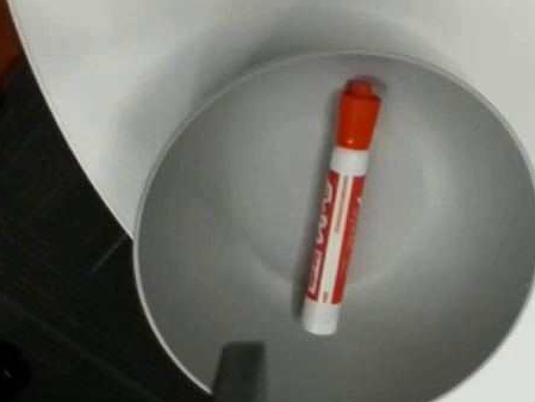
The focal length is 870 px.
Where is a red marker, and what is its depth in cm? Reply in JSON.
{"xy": [356, 103], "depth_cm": 37.7}
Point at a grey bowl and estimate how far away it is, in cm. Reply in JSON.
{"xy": [447, 242], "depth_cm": 42.0}
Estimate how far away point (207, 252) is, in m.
0.399
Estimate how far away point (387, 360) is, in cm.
41.8
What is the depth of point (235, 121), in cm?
37.5
